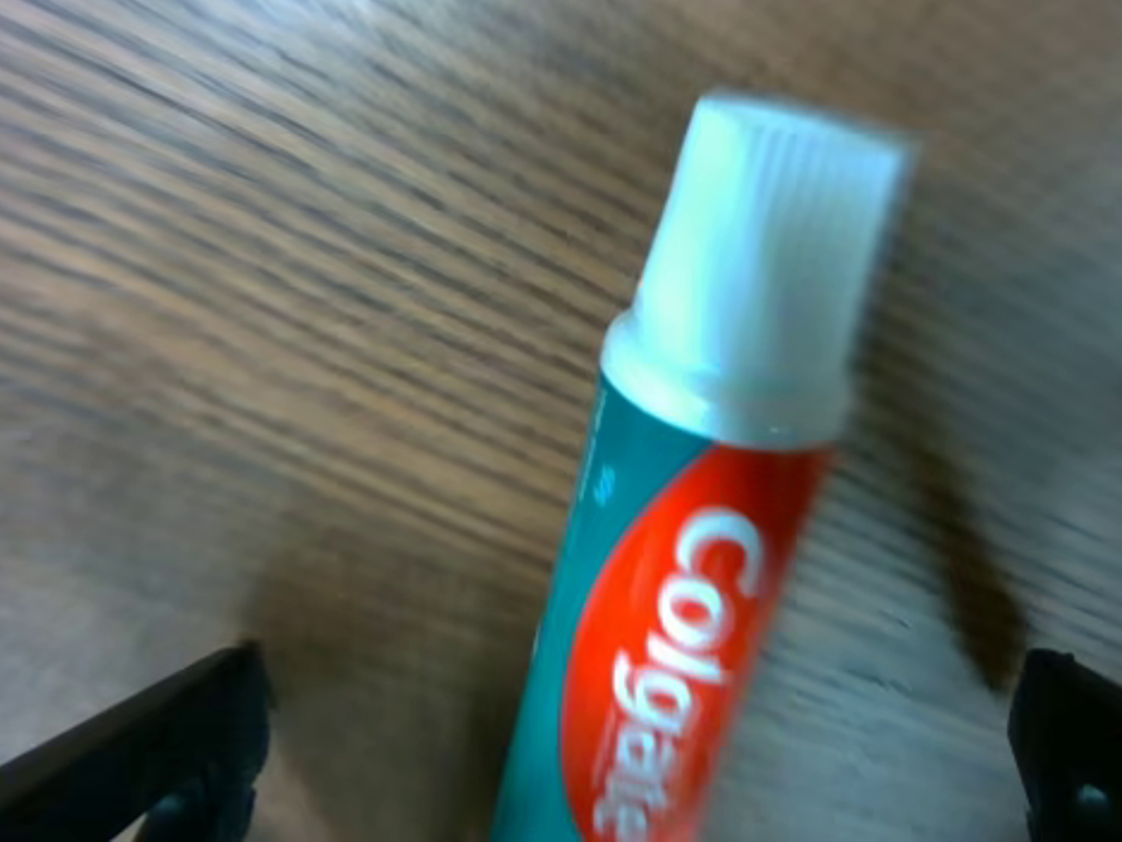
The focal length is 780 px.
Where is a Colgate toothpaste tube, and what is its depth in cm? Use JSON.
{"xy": [726, 352], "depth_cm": 5.9}
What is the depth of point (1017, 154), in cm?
7.1
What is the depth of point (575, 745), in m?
0.079
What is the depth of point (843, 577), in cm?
9.2
